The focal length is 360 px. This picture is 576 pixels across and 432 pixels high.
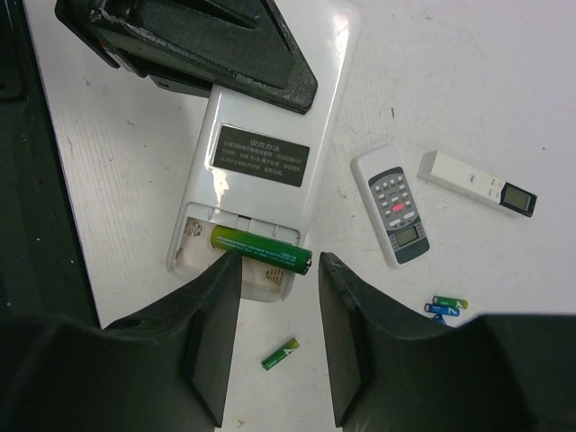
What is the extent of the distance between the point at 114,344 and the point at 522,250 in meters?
0.52

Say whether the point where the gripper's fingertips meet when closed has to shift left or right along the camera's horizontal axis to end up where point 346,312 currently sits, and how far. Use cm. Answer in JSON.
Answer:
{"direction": "right", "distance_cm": 1.7}

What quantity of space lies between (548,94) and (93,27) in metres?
0.54

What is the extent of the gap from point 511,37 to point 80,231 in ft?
1.78

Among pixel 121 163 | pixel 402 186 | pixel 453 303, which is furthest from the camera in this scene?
pixel 453 303

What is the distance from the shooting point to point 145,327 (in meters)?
0.07

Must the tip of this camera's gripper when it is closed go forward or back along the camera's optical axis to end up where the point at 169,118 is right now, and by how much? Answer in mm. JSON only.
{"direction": "forward", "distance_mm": 195}

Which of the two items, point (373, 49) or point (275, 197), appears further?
point (373, 49)

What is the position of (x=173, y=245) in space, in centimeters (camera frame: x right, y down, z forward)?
(-4.6, 1.3, 14.5)

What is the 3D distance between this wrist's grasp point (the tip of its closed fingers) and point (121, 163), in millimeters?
250

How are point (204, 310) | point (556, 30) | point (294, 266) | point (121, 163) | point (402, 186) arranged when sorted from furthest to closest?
point (556, 30) → point (402, 186) → point (121, 163) → point (294, 266) → point (204, 310)

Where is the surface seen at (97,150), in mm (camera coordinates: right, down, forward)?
(-177, -60, 330)

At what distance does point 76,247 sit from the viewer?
32.8cm

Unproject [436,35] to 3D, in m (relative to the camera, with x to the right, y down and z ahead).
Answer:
(0.176, -0.211, 0.413)

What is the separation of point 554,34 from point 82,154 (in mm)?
581

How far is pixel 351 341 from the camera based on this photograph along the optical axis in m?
0.08

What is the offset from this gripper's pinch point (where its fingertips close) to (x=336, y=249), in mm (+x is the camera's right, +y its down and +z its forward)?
(58, 20, 240)

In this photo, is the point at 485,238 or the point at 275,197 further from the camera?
the point at 485,238

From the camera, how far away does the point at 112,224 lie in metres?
0.33

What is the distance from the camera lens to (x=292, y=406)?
382 millimetres

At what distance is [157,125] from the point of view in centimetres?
34.2

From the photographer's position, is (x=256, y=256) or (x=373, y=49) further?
(x=373, y=49)

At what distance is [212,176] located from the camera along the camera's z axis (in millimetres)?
142

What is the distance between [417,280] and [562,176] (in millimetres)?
252

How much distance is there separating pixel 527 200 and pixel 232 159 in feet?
1.37

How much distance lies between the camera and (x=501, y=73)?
0.44 m

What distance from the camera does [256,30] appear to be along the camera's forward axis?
0.13m
